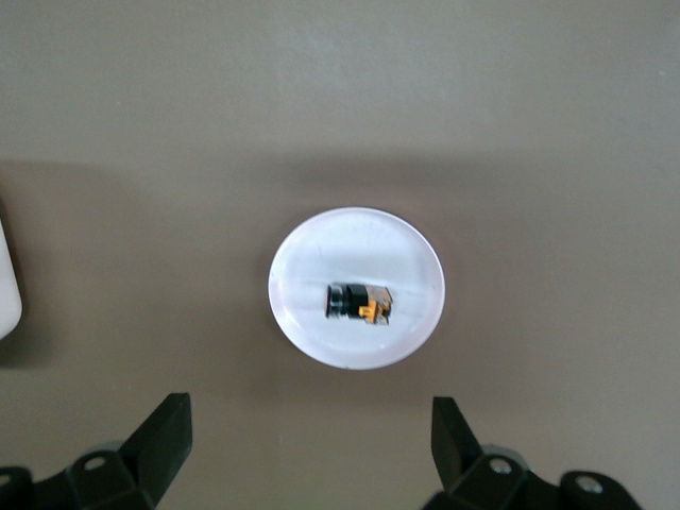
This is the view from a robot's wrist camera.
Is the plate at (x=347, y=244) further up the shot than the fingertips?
yes
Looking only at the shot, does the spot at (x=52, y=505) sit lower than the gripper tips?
yes
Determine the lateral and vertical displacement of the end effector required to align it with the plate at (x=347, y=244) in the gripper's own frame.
right: 1.9cm and up: 4.0cm
